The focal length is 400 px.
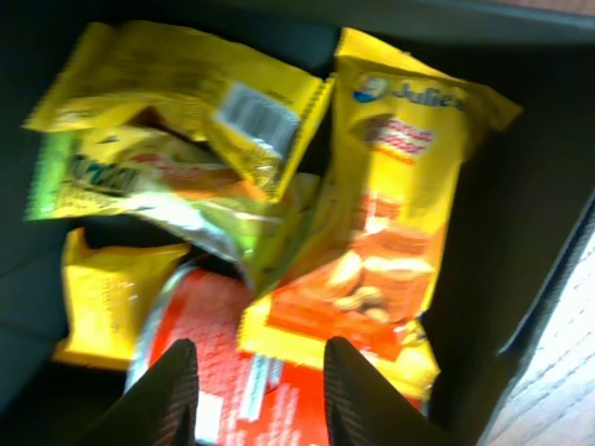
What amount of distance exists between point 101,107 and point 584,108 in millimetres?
144

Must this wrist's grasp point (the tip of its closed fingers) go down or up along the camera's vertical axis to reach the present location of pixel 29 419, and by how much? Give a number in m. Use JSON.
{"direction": "down", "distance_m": 0.061}

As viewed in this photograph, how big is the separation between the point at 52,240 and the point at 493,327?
0.180 m

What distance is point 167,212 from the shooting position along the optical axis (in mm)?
150

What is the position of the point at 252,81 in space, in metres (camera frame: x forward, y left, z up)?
(0.138, 0.016, 0.049)

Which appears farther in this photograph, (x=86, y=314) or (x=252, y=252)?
(x=86, y=314)

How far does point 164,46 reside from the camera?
0.461 ft

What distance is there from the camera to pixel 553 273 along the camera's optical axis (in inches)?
3.93

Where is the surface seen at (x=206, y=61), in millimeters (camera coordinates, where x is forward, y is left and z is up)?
(138, 32, 57)

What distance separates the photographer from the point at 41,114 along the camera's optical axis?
5.66 inches

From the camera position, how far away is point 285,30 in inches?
6.20

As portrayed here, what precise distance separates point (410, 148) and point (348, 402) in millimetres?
92

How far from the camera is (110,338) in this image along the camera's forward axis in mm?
185

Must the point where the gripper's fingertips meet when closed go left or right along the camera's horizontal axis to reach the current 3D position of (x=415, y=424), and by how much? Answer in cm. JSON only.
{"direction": "right", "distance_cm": 2.8}

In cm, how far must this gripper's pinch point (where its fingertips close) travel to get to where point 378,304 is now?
6.1

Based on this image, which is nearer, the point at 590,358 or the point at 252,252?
the point at 252,252

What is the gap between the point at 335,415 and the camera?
0.265 feet

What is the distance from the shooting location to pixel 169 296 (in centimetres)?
15.2

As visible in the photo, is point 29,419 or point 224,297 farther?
point 29,419

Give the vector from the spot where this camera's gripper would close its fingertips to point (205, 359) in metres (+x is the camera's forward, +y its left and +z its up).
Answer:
(0.047, 0.023, -0.015)

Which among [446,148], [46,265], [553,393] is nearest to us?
[446,148]

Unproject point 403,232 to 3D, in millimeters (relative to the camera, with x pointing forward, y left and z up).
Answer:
(139, -35, -3)

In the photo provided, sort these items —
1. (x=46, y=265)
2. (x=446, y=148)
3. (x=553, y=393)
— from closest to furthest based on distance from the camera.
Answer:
(x=446, y=148), (x=46, y=265), (x=553, y=393)

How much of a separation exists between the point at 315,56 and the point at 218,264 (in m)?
0.093

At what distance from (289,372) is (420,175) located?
0.081 meters

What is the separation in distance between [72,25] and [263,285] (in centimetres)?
12.8

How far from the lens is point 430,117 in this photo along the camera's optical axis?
0.137 metres
